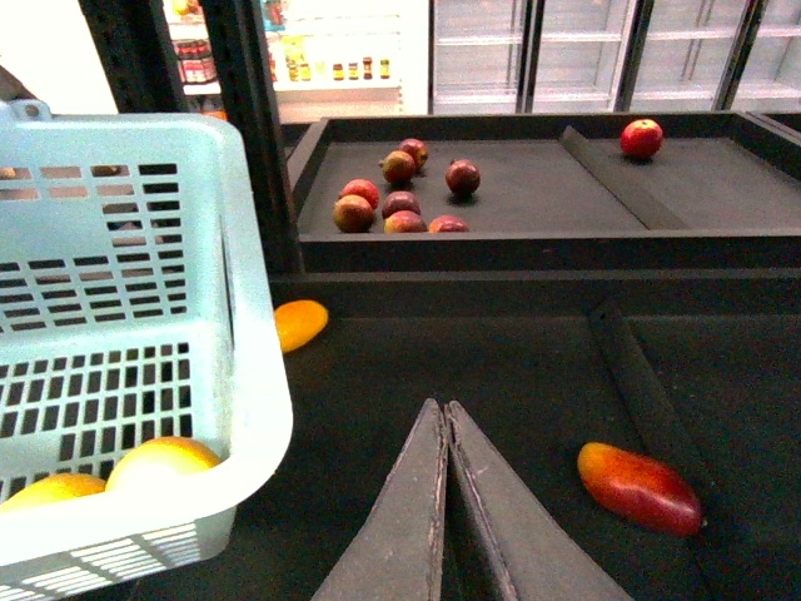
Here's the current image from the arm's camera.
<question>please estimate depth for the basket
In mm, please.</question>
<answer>422</answer>
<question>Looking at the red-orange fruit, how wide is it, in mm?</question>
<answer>66</answer>
